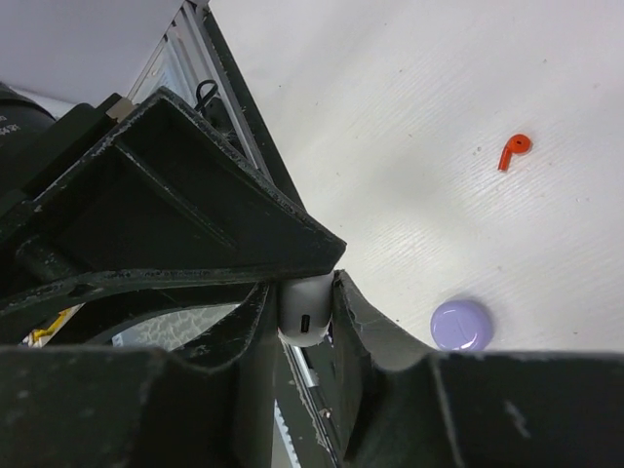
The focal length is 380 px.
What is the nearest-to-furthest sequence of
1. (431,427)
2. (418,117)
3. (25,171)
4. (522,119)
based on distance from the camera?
(431,427)
(25,171)
(522,119)
(418,117)

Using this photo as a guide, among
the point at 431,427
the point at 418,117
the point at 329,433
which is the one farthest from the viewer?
the point at 329,433

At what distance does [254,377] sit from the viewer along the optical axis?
89 mm

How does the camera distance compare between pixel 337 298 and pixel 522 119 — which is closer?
pixel 337 298

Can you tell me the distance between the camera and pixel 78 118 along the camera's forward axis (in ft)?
0.41

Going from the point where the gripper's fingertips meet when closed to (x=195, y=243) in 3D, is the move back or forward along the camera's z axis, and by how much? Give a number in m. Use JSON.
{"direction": "back", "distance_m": 0.024}

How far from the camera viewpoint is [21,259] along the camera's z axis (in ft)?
0.36

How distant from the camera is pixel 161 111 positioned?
0.12 metres

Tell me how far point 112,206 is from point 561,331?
0.32m

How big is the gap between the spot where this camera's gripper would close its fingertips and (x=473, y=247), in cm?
23.3

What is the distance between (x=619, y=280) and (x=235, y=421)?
0.31 metres

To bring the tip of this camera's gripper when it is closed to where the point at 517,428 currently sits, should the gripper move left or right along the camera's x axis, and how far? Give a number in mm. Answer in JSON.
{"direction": "right", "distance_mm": 19}

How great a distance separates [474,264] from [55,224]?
31.1 centimetres

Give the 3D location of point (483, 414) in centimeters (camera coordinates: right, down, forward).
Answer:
(1.6, 1.7, 3.5)

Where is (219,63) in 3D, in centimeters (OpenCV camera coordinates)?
(-14.2, -26.5, 58.4)

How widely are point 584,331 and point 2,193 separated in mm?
351

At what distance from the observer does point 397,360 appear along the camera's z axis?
0.221 feet

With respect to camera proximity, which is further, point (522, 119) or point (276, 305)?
point (522, 119)

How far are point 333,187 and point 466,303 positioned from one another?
0.19 metres

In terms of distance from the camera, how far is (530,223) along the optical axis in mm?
305

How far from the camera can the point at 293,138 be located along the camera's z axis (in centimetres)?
47.1

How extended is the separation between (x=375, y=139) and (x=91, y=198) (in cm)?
32.3

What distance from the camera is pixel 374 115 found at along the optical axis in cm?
40.0

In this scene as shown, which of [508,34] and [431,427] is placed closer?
[431,427]

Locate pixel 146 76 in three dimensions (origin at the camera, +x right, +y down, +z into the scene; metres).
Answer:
(-0.309, -0.297, 0.708)

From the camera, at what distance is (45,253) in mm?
110

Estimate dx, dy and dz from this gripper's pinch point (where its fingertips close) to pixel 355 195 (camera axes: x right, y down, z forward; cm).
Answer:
(4.9, -6.0, 26.3)
